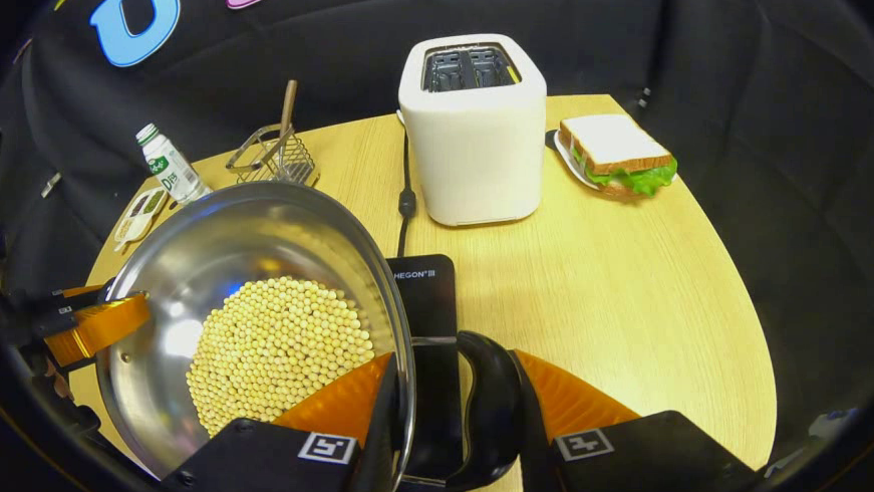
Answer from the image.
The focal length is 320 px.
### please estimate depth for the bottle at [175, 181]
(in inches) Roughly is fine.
15 inches.

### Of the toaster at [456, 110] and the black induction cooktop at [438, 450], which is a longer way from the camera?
The toaster.

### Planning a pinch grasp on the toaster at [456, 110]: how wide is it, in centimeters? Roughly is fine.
11 centimeters.

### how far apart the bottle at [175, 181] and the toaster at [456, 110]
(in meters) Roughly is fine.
0.47 meters.

